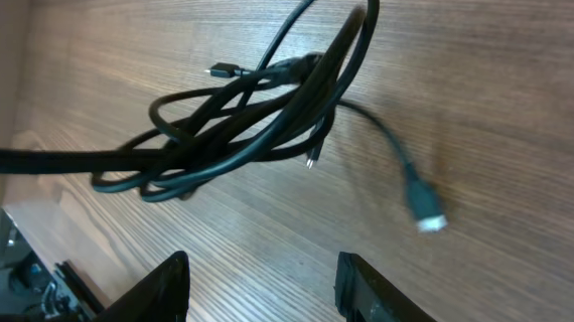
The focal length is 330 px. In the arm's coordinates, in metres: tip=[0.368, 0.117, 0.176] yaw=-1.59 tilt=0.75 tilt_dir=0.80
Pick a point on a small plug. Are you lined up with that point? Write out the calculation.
Small plug: at (424, 201)
Spot straight below the gripper: (407, 207)
Error right in the image ≈ 0.014 m
Error up in the image ≈ 0.005 m
Image right, in the arm's axes = (cos(yaw), sin(yaw)) = (cos(-1.59), sin(-1.59)) = (-0.019, -1.000)
Image up, in the arm's axes = (-sin(yaw), cos(yaw)) = (1.000, -0.019)
Move = error right × image right + error up × image up = 0.014 × (-0.019, -1.000) + 0.005 × (1.000, -0.019) = (0.005, -0.014) m
Goal = tip + move = (0.368, 0.117) + (0.005, -0.014) = (0.373, 0.103) m
Length of the move = √(0.005² + (-0.014)²) = 0.015 m
Lined up (within 0.02 m)? 0.015 < 0.02, so yes
